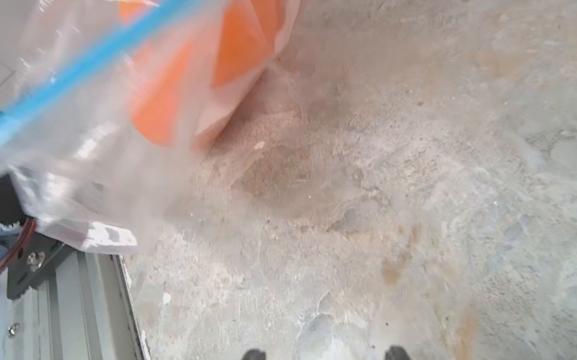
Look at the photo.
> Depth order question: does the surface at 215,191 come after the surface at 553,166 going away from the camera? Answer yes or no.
Yes
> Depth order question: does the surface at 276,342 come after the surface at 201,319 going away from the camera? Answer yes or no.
No
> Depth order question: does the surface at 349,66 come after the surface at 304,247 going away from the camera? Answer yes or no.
Yes
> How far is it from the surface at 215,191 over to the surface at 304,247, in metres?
0.096 metres
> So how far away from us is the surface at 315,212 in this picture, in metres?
0.240 metres
